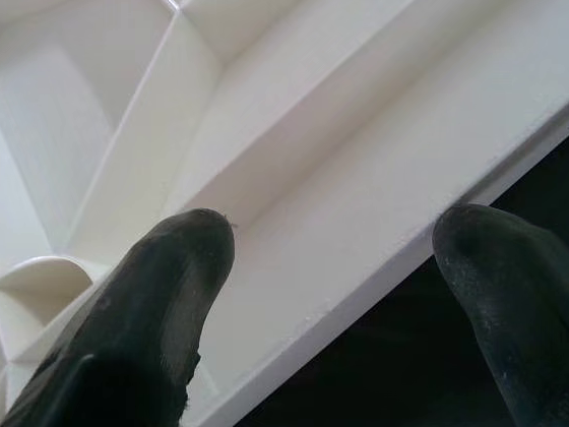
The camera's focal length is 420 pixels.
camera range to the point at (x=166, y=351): 6.4 cm
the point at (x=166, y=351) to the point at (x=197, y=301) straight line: 1.5 cm
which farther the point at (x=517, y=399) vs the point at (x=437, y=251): the point at (x=437, y=251)
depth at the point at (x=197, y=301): 7.8 cm
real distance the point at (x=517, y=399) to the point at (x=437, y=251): 3.9 cm
